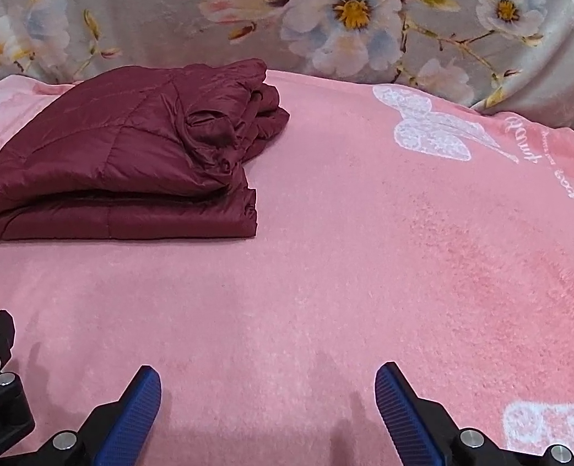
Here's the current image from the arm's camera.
The range offset of the surface at (x=498, y=210) beyond the surface at (x=171, y=315) is 12.5 cm.
The range from the camera to the surface at (x=442, y=131) is 45.4 cm.
Seen from the camera, of the surface at (x=328, y=38) and the surface at (x=554, y=185) the further one is the surface at (x=328, y=38).
Ranking the surface at (x=328, y=286) and the surface at (x=334, y=364) by depth, the farther comes out as the surface at (x=328, y=286).
The real-world distance between the surface at (x=554, y=185) and the surface at (x=328, y=38) is approximately 45.0 cm.
The distance from the surface at (x=498, y=210) to the surface at (x=334, y=364) is 25.5 cm.
The straight-line distance between the surface at (x=328, y=286) and the surface at (x=442, y=131) is 37.8 cm.
